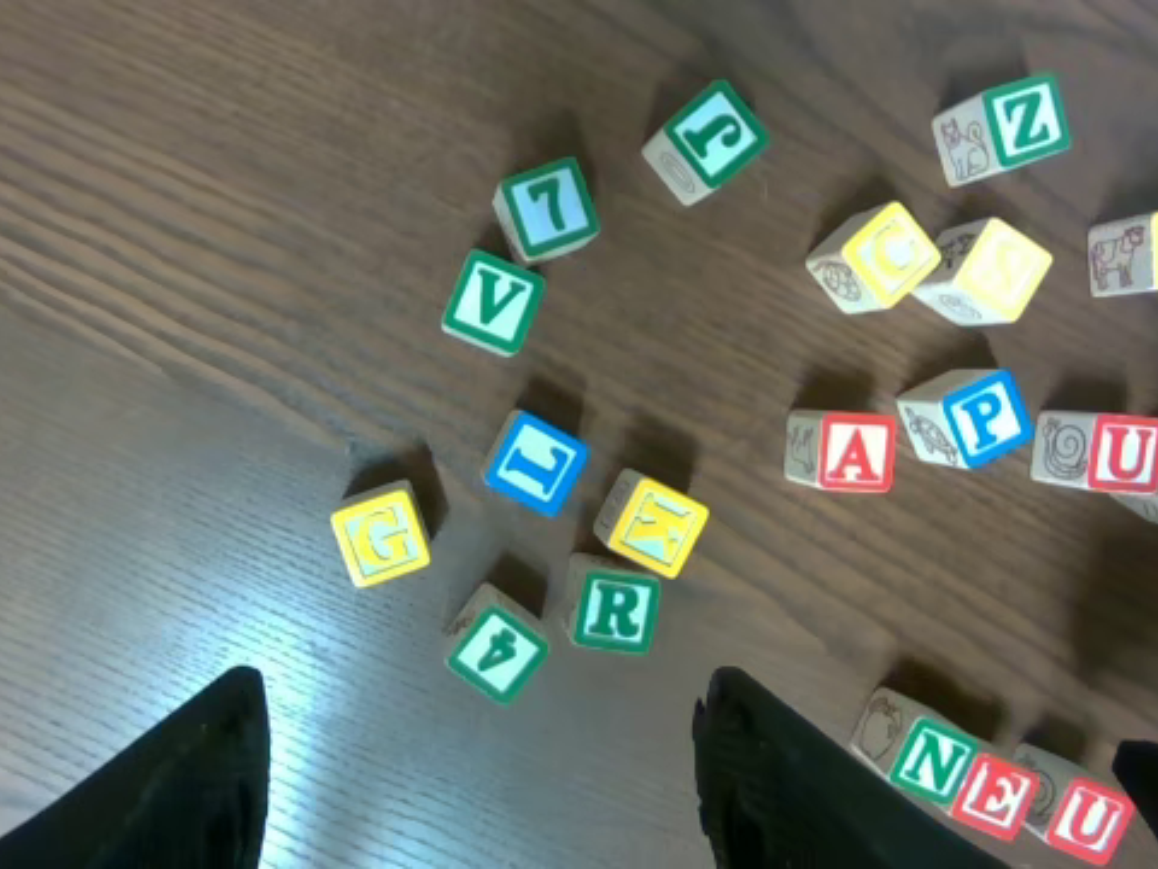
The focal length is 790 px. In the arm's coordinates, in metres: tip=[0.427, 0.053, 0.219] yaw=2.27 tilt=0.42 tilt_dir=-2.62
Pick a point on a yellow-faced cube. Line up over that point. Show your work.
Yellow-faced cube: pixel (377, 520)
Going straight down, the gripper lands at: (429, 491)
Gap right in the picture ≈ -0.019 m
Gap up in the picture ≈ -0.007 m
Picture right, in the arm's axes = (cos(yaw), sin(yaw)) = (cos(2.27), sin(2.27)) = (-0.644, 0.765)
Picture up, in the arm's axes = (-sin(yaw), cos(yaw)) = (-0.765, -0.644)
Move = gap right × picture right + gap up × picture up = -0.019 × (-0.644, 0.765) + (-0.007) × (-0.765, -0.644) = (0.018, -0.010) m
New position = tip + move = (0.427, 0.053) + (0.018, -0.010) = (0.445, 0.043) m
Length of the move = √(0.018² + (-0.010)²) = 0.021 m
Already lined up (within 0.02 m)? 0.021 ≥ 0.02, so no
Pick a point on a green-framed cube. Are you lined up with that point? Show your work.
Green-framed cube: pixel (544, 203)
Going straight down, the gripper lands at: (429, 491)
Gap right in the picture ≈ 0.040 m
Gap up in the picture ≈ 0.109 m
Picture right, in the arm's axes = (cos(yaw), sin(yaw)) = (cos(2.27), sin(2.27)) = (-0.644, 0.765)
Picture up, in the arm's axes = (-sin(yaw), cos(yaw)) = (-0.765, -0.644)
Move = gap right × picture right + gap up × picture up = 0.040 × (-0.644, 0.765) + 0.109 × (-0.765, -0.644) = (-0.109, -0.040) m
New position = tip + move = (0.427, 0.053) + (-0.109, -0.040) = (0.318, 0.013) m
Length of the move = √((-0.109)² + (-0.040)²) = 0.116 m
Lined up (within 0.02 m)? 0.116 ≥ 0.02, so no
